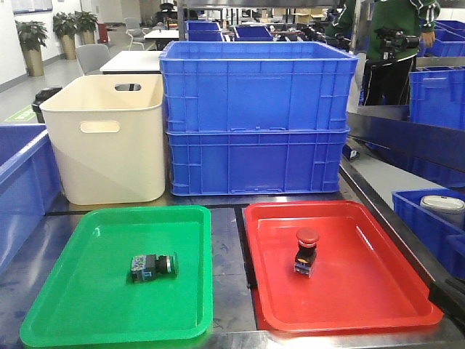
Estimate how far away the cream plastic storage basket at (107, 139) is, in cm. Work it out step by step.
Edge pixels: (50, 140), (164, 138)
Real size: about 24.1 cm
Apparent size = sqrt((164 - 50)^2 + (140 - 138)^2) = 114 px
Focal length: about 360 px
Distance = focal length * real size / apparent size = 360 * 24.1 / 114 = 76.1 cm
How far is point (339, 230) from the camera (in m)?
0.748
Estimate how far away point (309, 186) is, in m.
0.870
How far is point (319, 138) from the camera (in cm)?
81.8
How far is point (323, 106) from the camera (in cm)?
79.1
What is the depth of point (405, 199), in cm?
125.7
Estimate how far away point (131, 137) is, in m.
0.753
